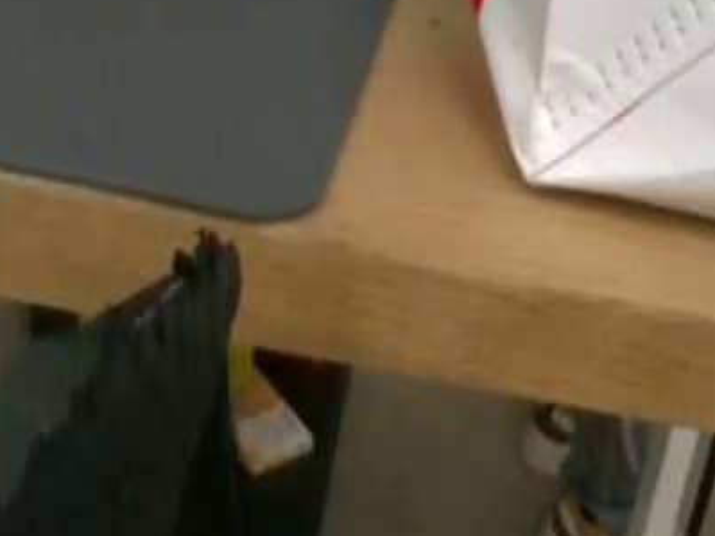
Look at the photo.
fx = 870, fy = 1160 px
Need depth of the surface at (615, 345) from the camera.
18.1cm or so.
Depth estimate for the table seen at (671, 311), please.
About 17.8cm.
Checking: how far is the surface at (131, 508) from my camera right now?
10.3cm.
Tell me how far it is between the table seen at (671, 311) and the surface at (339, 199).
7.5cm
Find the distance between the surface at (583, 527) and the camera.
Roughly 122.6cm.
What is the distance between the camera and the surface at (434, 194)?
20.5cm.
